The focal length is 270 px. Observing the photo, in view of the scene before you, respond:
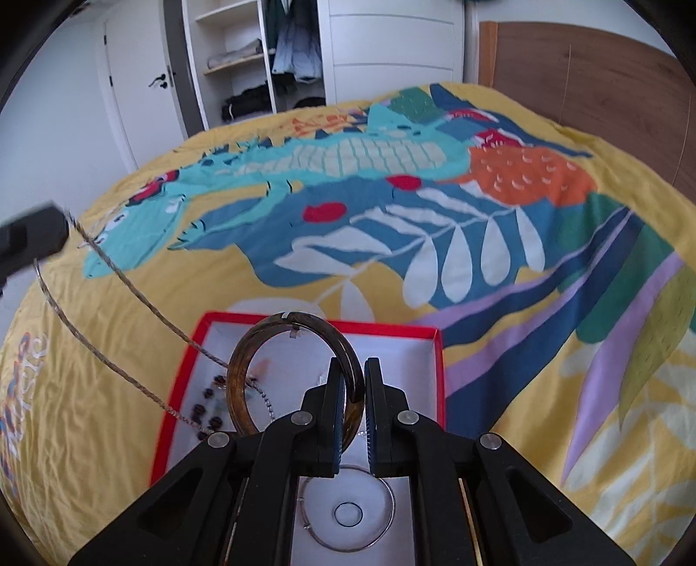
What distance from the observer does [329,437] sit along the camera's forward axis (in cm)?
7.3

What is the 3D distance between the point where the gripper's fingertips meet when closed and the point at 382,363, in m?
0.090

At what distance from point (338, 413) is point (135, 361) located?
28.7 cm

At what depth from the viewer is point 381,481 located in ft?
0.517

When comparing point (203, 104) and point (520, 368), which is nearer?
point (520, 368)

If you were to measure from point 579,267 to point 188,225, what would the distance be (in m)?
0.574

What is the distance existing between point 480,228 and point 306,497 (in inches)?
13.34

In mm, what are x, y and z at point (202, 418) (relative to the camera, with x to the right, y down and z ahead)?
(-131, 105, 189)

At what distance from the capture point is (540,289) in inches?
9.26

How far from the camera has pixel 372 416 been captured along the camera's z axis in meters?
0.083

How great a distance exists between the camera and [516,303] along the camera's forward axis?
227 mm

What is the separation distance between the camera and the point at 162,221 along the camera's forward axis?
0.413m

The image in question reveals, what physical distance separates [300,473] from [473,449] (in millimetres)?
51

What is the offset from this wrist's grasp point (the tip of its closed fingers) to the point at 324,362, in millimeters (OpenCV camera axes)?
(-26, 18, 91)

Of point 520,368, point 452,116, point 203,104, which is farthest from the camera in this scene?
point 203,104

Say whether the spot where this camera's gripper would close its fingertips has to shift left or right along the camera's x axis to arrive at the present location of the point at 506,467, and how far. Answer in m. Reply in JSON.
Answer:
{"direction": "right", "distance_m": 0.039}

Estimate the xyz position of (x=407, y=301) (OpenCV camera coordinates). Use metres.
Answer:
(0.050, 0.004, 0.249)

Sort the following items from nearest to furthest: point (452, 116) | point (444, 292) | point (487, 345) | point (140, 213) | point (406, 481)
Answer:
point (406, 481), point (487, 345), point (444, 292), point (140, 213), point (452, 116)

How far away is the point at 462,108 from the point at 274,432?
79.6 centimetres

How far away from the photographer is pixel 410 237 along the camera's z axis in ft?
1.001

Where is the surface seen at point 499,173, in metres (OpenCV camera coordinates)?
(0.241, -0.204, 0.363)

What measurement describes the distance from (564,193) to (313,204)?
37.0cm

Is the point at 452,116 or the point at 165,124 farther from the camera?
the point at 165,124

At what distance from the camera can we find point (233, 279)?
28.6cm

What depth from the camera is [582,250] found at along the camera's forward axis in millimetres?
232

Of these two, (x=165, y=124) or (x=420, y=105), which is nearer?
(x=420, y=105)

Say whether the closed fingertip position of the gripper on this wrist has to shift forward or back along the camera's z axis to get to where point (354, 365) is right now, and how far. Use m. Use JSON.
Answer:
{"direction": "back", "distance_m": 0.020}
